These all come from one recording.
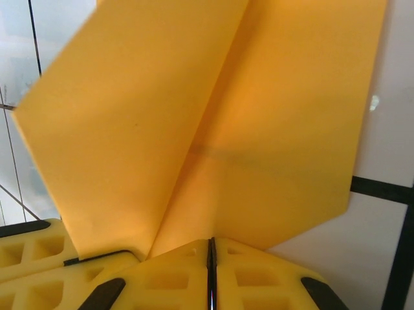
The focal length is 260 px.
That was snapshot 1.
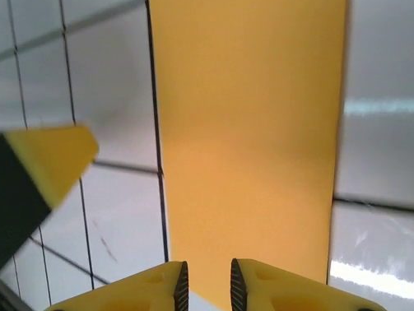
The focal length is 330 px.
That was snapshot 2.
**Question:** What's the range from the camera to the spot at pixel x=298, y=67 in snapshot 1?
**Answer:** The estimated depth of the spot at pixel x=298, y=67 in snapshot 1 from the camera is 6.3cm.

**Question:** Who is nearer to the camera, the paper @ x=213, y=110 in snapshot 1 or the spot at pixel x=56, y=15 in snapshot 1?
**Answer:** Of the paper @ x=213, y=110 in snapshot 1 and the spot at pixel x=56, y=15 in snapshot 1, the camera is closer to the paper @ x=213, y=110 in snapshot 1.

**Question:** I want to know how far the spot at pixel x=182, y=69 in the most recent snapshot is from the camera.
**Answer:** From the lens, the spot at pixel x=182, y=69 in the most recent snapshot is about 17.2cm away.

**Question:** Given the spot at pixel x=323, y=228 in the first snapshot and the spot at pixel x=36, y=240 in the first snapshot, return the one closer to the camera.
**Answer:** Checking the spot at pixel x=323, y=228 in the first snapshot against the spot at pixel x=36, y=240 in the first snapshot, the one with less depth is the spot at pixel x=323, y=228 in the first snapshot.

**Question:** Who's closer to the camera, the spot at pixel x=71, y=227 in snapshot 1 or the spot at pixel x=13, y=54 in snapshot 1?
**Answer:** Measured from the camera, the closer of the spot at pixel x=71, y=227 in snapshot 1 and the spot at pixel x=13, y=54 in snapshot 1 is the spot at pixel x=71, y=227 in snapshot 1.

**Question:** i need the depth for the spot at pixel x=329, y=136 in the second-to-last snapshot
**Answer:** The spot at pixel x=329, y=136 in the second-to-last snapshot appears at a camera distance of 6.1cm.

